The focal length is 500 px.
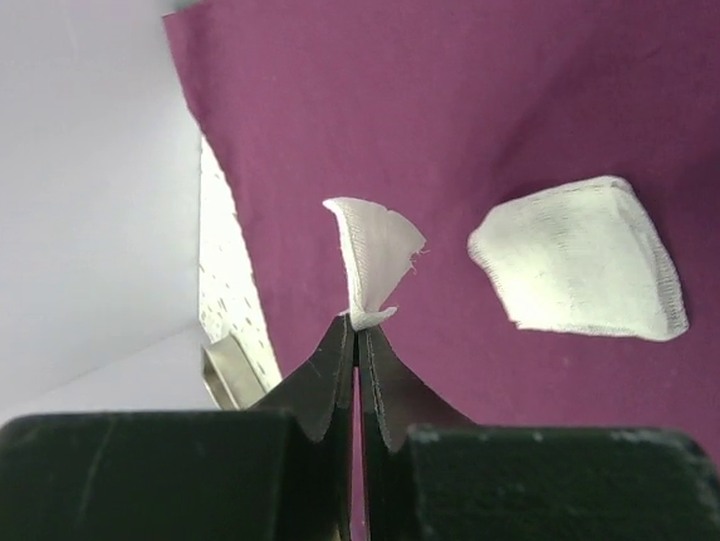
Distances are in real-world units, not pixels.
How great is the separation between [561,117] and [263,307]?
0.376 m

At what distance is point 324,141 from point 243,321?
40.5 cm

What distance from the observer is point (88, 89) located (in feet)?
1.125

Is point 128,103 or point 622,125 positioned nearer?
point 622,125

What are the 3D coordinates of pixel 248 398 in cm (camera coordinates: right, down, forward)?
(-15.4, 17.6, 68.1)

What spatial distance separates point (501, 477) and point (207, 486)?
0.019 meters

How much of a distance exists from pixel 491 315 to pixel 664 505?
179 mm

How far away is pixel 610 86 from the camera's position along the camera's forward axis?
0.127 metres

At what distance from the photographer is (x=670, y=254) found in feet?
0.432

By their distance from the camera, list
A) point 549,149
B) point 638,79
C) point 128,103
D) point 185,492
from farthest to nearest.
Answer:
1. point 128,103
2. point 549,149
3. point 638,79
4. point 185,492

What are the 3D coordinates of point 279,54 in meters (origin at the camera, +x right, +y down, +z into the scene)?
(-0.042, -0.113, 0.259)

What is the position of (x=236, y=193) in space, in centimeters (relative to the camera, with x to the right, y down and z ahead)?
(-10.1, -6.3, 40.5)

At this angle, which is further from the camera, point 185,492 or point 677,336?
point 677,336

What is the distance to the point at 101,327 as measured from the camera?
730mm

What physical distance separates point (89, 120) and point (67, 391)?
69.5 cm

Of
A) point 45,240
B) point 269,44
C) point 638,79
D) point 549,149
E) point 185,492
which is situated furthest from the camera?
point 45,240

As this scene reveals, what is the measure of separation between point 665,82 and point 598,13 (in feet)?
0.080

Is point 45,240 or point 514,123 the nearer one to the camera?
point 514,123

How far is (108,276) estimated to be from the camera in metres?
0.601

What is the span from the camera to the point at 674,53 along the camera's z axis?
11.2 cm

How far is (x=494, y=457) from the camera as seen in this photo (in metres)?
0.032

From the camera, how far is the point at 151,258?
2.060 feet

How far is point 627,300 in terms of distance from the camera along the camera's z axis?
148 mm
